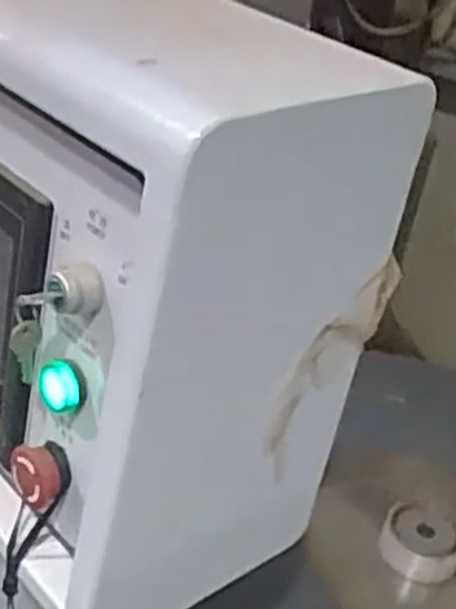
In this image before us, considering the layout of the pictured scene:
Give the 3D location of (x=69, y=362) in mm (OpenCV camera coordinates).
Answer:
(-90, 33, 496)

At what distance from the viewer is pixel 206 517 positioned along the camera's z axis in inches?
20.50

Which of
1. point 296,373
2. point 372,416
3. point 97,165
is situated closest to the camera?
point 97,165

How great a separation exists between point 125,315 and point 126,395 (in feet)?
0.176

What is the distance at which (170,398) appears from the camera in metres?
0.498

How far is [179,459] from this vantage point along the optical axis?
1.678 feet

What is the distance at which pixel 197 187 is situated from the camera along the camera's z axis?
0.407 m

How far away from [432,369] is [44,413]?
0.782 metres

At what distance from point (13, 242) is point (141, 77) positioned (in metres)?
0.143

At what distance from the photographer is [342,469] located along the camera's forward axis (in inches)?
42.60

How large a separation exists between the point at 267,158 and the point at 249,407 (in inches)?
6.49

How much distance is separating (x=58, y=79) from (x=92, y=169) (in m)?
0.048

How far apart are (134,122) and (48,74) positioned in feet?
0.217

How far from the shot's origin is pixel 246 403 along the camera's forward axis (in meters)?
0.504

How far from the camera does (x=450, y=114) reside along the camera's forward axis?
2.149 meters

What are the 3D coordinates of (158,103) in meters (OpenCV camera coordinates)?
(-0.032, -0.090, 0.401)

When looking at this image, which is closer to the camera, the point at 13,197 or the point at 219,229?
the point at 219,229

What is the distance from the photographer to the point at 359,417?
1128mm

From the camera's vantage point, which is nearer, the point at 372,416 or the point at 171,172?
the point at 171,172

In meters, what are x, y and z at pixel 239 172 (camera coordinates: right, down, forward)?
(0.004, -0.059, 0.402)

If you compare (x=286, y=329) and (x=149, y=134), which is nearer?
(x=149, y=134)

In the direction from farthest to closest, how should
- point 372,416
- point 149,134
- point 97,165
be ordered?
point 372,416
point 97,165
point 149,134

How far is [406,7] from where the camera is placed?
226.3cm
